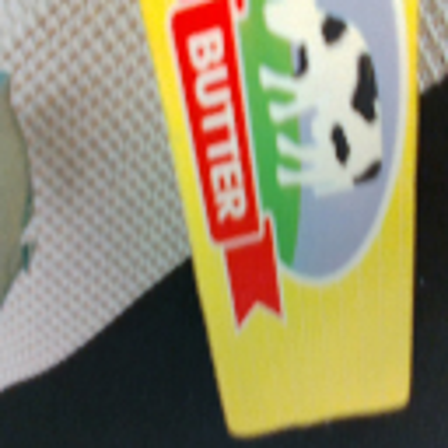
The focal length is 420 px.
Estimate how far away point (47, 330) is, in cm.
9.2
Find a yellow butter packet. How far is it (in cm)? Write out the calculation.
Pixel: (292, 124)
Endpoints: (187, 218), (411, 218)
Size in pixels = 411 - 187 = 224 px
Actual size ~ 3.1 cm
Depth = focal length * actual size / size in pixels = 420 * 3.1 / 224 = 5.8 cm
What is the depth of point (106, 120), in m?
0.07
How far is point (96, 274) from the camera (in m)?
0.09
